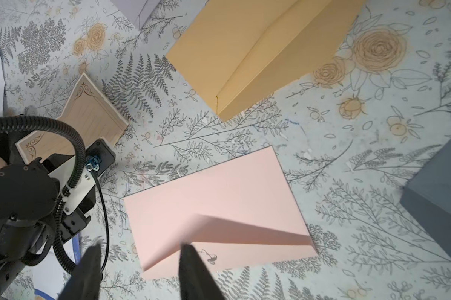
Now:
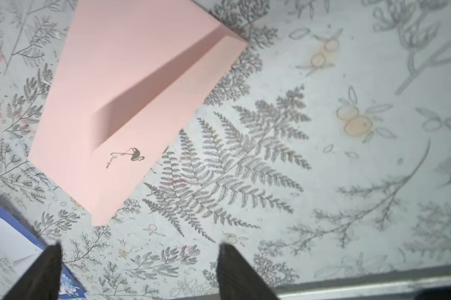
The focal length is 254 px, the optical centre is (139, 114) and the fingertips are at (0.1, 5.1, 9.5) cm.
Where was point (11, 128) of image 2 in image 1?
[128, 174]
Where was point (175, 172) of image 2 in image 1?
[224, 286]
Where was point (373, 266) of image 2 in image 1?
out of view
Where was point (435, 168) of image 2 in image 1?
out of view
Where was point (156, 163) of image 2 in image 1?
[216, 271]
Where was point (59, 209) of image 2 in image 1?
[116, 243]
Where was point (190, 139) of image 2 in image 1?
[249, 275]
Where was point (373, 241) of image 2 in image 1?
out of view
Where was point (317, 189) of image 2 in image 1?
out of view
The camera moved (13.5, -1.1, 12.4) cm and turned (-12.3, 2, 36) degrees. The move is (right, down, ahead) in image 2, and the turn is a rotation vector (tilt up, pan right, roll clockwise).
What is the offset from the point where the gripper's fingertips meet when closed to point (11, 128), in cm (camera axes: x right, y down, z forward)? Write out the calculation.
In image 1: (128, 174)
Lens distortion: small
Without the rotation = (128, 174) rotated by (12.3, -2, -36) degrees = (140, 120)
Shift in x = 140 - 11 = 129 px
Pixels from centre = 140 - 139 = 1 px
Depth = (focal length · move right - pixels from centre · move ahead) / shift = (254 · 13.5 - 1 · 12.4) / 129 = (3429 - 12.4) / 129 = 3416.6 / 129 = 26.5 cm
Right of the camera ≈ -13.3 cm
Down from the camera ≈ 1.3 cm
From the fingertips = (right, down, depth) - fingertips = (-13.3, 1.3, 26.5) - (0.1, 5.1, 9.5) = (-13.4, -3.8, 17.0) cm
Between the fingers? no
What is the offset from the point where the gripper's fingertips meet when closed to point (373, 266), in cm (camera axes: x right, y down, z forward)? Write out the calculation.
In image 1: out of view, so can't triangulate
Depth by eye ≈ 17.6 cm
Right of the camera ≈ 16.3 cm
Down from the camera ≈ 9.9 cm
From the fingertips = (right, down, depth) - fingertips = (16.3, 9.9, 17.6) - (0.1, 5.1, 9.5) = (16.2, 4.8, 8.1) cm
Between the fingers? no
